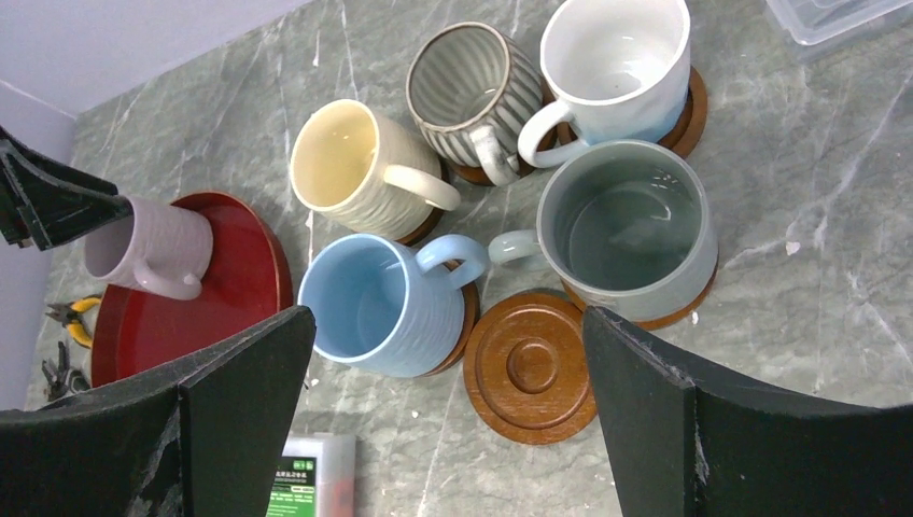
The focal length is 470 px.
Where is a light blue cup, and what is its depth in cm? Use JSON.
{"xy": [381, 295], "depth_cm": 40.6}
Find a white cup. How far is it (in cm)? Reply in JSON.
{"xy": [616, 43], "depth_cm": 32.7}
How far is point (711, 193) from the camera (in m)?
0.328
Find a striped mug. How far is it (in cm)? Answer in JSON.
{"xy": [474, 83], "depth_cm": 38.5}
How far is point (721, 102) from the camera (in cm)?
33.8
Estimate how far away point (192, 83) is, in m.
0.635
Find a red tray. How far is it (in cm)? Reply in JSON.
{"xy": [153, 327], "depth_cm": 54.9}
